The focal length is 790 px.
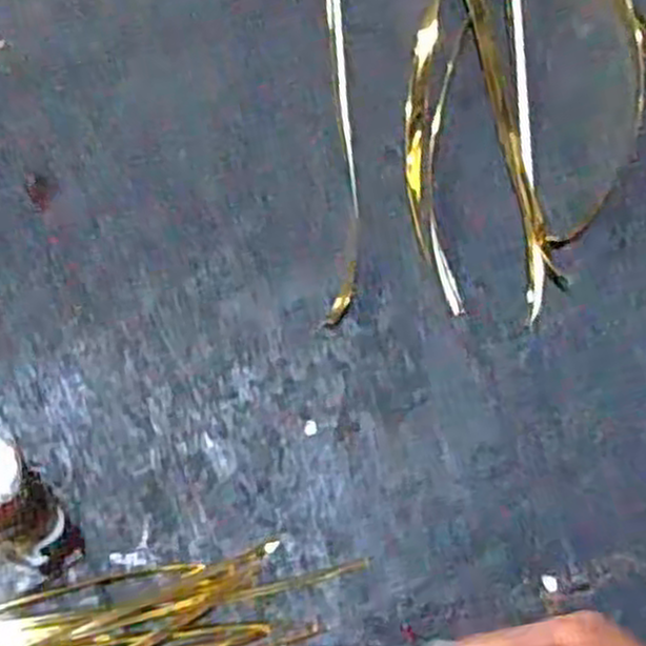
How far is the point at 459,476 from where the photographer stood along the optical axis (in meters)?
0.663

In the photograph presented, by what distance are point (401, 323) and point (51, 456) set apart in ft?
1.010

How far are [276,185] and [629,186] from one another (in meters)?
0.309

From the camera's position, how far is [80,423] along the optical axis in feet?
2.068

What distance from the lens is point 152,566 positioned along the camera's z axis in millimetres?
609

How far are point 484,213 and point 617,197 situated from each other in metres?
0.114

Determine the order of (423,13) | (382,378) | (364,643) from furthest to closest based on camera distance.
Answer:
(423,13)
(382,378)
(364,643)

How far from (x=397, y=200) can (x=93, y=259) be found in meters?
0.277

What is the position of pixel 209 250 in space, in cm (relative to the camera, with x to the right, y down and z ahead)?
(-10.1, -6.5, 69.4)

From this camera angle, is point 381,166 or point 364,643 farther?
point 381,166

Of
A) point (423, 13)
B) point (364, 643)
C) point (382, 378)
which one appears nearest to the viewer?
point (364, 643)

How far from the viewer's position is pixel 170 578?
608 mm

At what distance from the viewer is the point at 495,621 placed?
627 millimetres

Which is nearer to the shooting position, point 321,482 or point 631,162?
point 321,482

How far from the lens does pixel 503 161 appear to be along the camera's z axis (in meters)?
0.727

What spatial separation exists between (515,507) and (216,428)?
9.54 inches

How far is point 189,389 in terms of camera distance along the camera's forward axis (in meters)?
0.650

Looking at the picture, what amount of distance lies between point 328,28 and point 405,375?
0.355 m

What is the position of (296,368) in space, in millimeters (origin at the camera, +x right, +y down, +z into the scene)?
(-23, 37, 666)

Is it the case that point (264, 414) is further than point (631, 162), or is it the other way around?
point (631, 162)

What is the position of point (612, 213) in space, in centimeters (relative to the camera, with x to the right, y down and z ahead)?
(25.0, -9.8, 71.4)

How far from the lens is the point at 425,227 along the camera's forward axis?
27.73 inches

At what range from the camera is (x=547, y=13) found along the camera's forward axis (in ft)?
2.553
